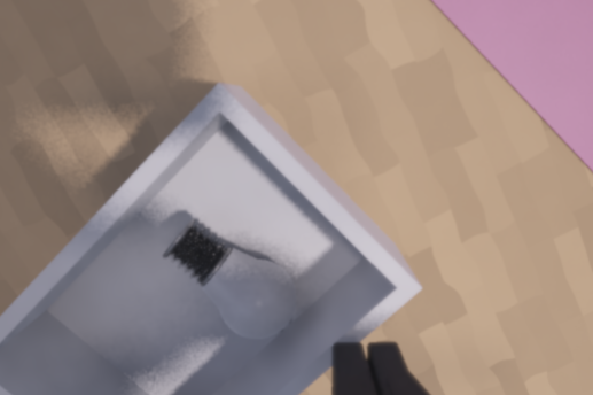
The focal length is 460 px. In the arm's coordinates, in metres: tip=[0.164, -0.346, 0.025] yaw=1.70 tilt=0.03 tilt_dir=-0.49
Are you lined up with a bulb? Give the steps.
Bulb: at (238, 284)
Going straight down, the gripper lands at: (348, 299)
Error right in the picture ≈ -0.031 m
Error up in the picture ≈ 0.014 m
Picture right, in the arm's axes = (cos(yaw), sin(yaw)) = (cos(1.70), sin(1.70)) = (-0.129, 0.992)
Picture up, in the arm's axes = (-sin(yaw), cos(yaw)) = (-0.992, -0.129)
Move = error right × picture right + error up × picture up = -0.031 × (-0.129, 0.992) + 0.014 × (-0.992, -0.129) = (-0.010, -0.033) m
Goal = tip + move = (0.164, -0.346) + (-0.010, -0.033) = (0.154, -0.379) m
Distance to move = √((-0.010)² + (-0.033)²) = 0.034 m
Lined up (within 0.02 m)? 0.034 ≥ 0.02, so no
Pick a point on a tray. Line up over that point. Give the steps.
Tray: at (155, 332)
Going straight down, the gripper lands at: (348, 299)
Error right in the picture ≈ -0.062 m
Error up in the picture ≈ -0.010 m
Picture right, in the arm's axes = (cos(yaw), sin(yaw)) = (cos(1.70), sin(1.70)) = (-0.129, 0.992)
Picture up, in the arm's axes = (-sin(yaw), cos(yaw)) = (-0.992, -0.129)
Move = error right × picture right + error up × picture up = -0.062 × (-0.129, 0.992) + (-0.010) × (-0.992, -0.129) = (0.018, -0.060) m
Goal = tip + move = (0.164, -0.346) + (0.018, -0.060) = (0.182, -0.406) m
Distance to move = √(0.018² + (-0.060)²) = 0.063 m
Lined up before moving (within 0.02 m)? 0.063 ≥ 0.02, so no
